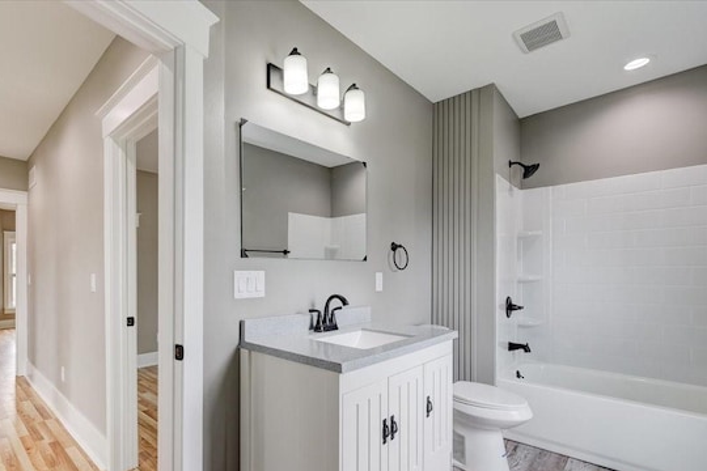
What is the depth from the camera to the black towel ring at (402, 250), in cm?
256.5
